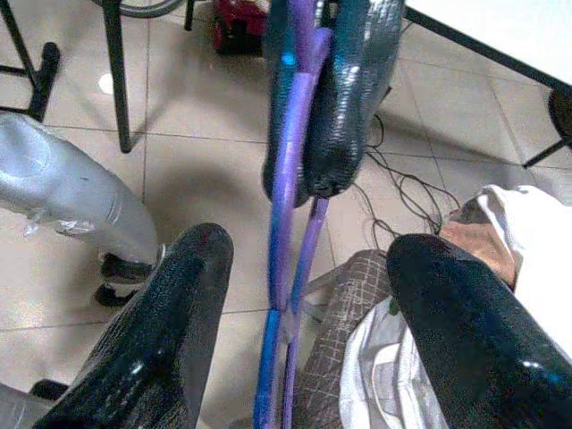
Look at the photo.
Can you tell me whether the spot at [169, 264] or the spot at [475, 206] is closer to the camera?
the spot at [169, 264]

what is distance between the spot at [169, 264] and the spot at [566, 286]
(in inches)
15.6 in

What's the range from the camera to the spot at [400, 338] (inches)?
18.1 in.

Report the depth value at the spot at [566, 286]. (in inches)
Somewhere near 13.3 in.

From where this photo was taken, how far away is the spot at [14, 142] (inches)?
12.8 in from the camera.

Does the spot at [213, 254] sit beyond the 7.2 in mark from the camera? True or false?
false

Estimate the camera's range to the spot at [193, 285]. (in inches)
About 2.8 in.

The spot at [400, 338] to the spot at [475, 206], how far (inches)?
7.4 in or so.

